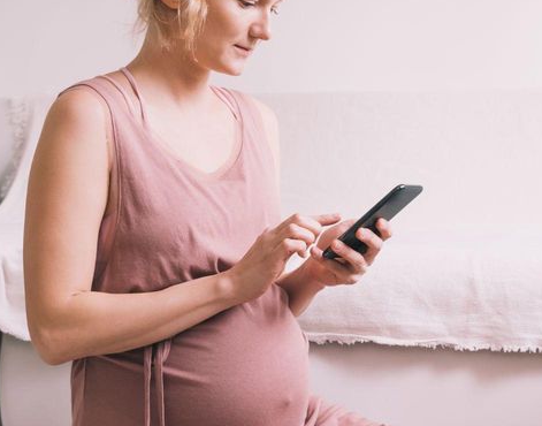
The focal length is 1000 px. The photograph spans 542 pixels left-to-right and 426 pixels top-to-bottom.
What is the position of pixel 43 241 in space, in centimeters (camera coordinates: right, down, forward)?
(-29, 4, 129)

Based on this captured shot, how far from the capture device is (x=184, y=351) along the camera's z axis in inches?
52.9

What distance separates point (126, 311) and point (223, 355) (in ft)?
0.51

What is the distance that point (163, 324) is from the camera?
50.9 inches

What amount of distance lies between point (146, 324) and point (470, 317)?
700 millimetres

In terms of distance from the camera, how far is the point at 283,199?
2.58 m

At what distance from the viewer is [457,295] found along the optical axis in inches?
69.9

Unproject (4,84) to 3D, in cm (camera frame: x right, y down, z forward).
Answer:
(-87, -42, 332)

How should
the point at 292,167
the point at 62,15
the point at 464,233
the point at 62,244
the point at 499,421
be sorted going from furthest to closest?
the point at 62,15, the point at 292,167, the point at 464,233, the point at 499,421, the point at 62,244

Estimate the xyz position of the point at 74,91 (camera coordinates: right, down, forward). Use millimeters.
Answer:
(-258, -160, 1336)

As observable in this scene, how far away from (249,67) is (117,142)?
1738 millimetres

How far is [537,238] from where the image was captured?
197 centimetres

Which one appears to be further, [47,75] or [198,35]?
[47,75]

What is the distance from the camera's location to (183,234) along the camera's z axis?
53.2 inches

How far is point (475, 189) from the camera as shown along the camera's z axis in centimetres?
247

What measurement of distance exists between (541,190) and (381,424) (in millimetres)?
1060

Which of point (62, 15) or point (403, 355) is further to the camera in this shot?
point (62, 15)

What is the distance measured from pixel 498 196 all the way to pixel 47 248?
1435mm

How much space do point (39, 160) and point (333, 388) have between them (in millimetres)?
784

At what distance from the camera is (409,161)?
2.52 m

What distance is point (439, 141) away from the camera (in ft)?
8.24

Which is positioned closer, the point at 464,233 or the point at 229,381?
the point at 229,381

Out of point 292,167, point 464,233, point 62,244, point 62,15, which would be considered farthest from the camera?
point 62,15
